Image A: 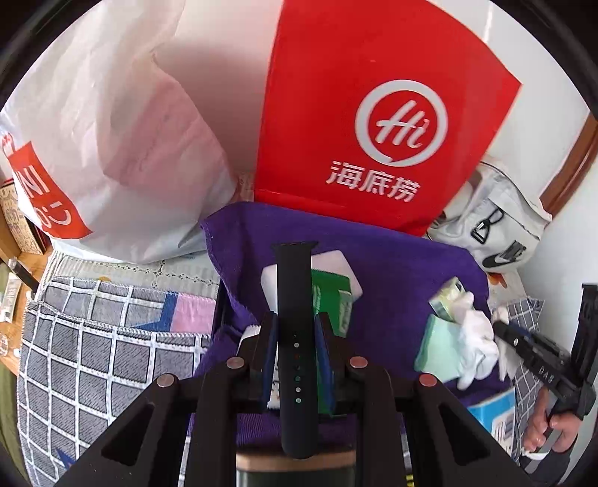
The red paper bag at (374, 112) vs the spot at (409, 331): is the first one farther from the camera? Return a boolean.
False
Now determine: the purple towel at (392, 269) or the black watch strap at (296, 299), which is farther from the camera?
The purple towel
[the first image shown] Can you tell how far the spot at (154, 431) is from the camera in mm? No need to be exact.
Approximately 42 mm
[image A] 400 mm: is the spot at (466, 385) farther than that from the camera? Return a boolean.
False
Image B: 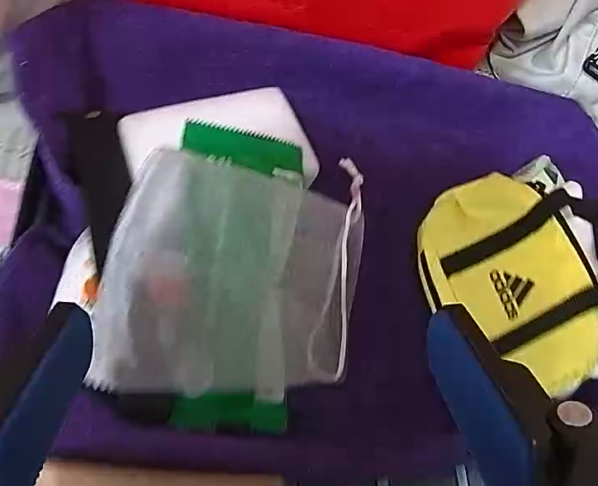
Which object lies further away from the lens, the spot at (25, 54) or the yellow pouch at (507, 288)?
The yellow pouch at (507, 288)
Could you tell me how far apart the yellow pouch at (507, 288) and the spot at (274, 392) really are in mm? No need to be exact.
Approximately 111 mm
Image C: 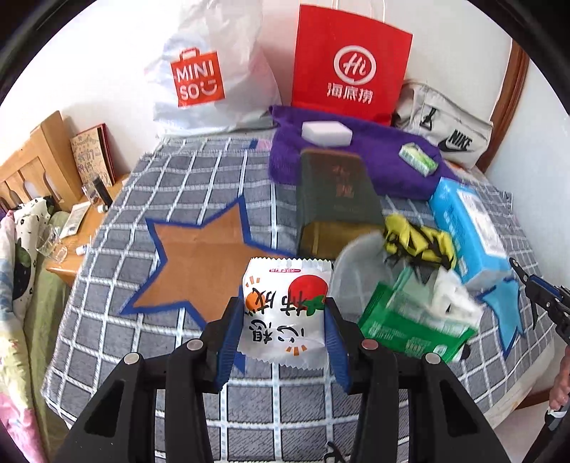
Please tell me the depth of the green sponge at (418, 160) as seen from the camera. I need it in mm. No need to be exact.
Approximately 337 mm
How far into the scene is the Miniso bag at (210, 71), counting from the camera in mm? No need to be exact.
Approximately 238 mm
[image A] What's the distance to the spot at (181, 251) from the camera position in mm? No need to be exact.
Approximately 195 mm
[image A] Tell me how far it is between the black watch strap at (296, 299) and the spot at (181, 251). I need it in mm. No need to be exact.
Approximately 129 mm
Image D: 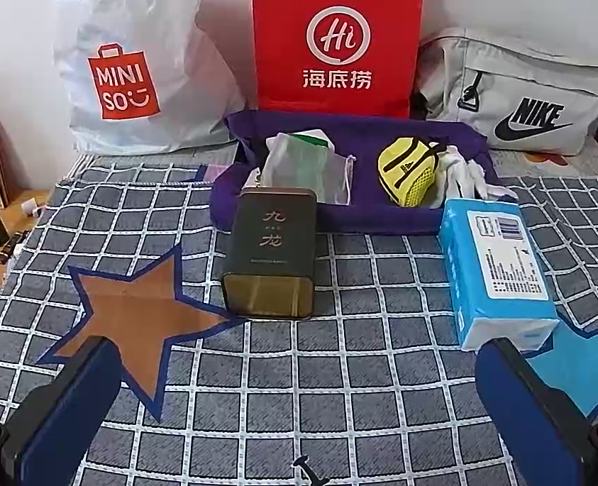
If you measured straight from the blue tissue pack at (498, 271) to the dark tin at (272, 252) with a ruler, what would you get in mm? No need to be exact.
Approximately 206 mm
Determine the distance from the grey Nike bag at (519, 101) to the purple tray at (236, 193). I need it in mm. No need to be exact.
Approximately 441 mm
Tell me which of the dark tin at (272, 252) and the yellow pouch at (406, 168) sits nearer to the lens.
The dark tin
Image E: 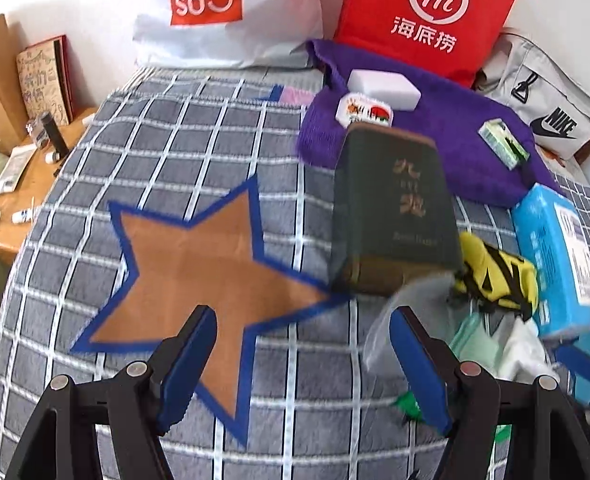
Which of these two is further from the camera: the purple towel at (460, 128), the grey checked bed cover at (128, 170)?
The purple towel
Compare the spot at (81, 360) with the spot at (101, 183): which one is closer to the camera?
The spot at (81, 360)
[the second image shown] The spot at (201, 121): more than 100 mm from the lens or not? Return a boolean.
True
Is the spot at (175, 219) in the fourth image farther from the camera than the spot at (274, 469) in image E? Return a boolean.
True
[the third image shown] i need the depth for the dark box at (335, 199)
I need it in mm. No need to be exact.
Approximately 189 mm
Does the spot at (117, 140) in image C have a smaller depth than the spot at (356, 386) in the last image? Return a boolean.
False
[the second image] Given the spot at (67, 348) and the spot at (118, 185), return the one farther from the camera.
The spot at (118, 185)
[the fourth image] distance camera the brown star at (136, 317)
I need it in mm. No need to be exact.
Approximately 393 mm
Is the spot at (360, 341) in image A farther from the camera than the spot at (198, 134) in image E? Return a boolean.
False
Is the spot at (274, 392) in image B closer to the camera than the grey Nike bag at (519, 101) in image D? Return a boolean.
True
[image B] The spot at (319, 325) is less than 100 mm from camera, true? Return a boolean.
False
